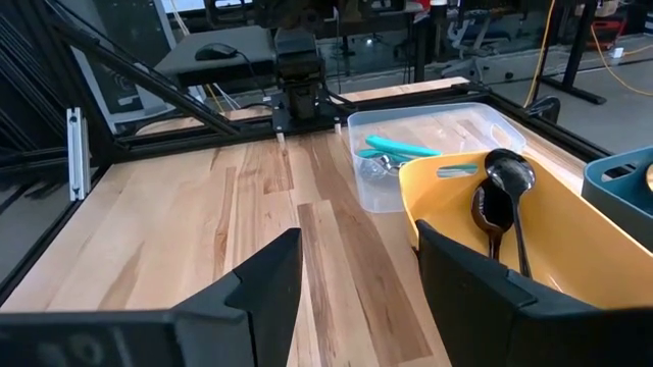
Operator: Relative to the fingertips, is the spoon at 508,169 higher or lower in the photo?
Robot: Higher.
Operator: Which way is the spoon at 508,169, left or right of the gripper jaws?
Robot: Right.
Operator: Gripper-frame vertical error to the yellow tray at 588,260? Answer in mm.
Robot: Down by 97 mm.
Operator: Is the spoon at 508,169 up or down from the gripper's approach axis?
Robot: Down.
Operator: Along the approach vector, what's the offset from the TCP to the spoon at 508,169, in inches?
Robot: 8.5 in.
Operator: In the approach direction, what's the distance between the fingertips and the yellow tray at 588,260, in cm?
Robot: 13.3 cm.
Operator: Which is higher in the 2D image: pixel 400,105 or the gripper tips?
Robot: Pixel 400,105.
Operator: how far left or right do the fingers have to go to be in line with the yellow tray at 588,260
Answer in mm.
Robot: Right by 196 mm.
